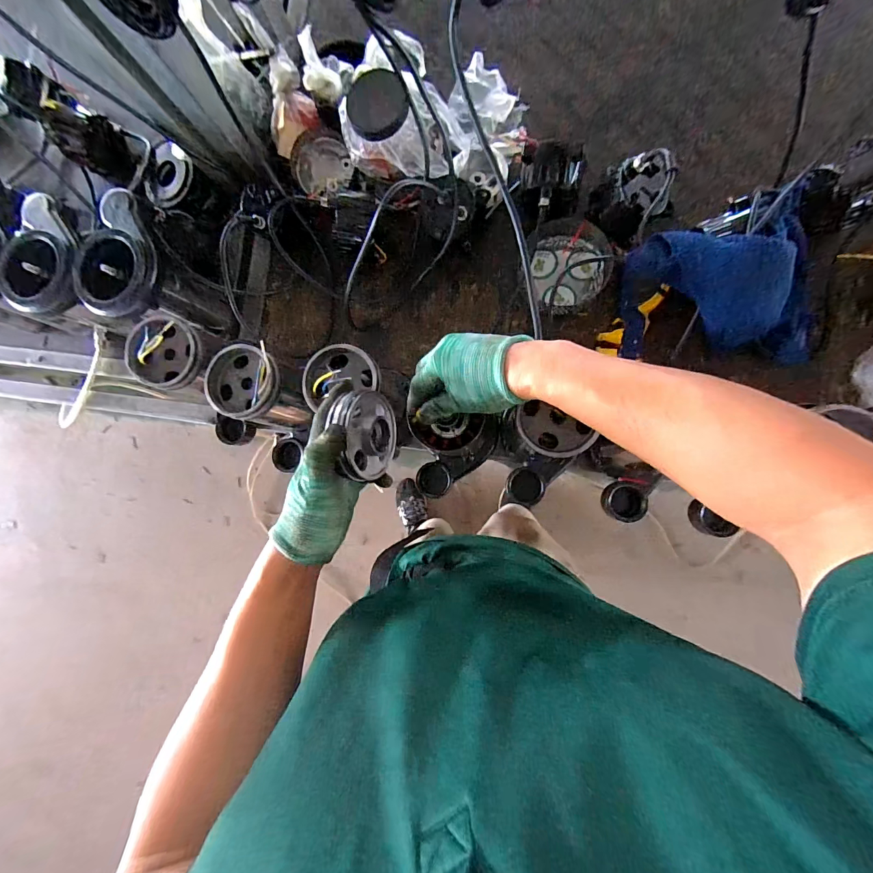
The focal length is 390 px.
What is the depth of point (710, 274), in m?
0.478
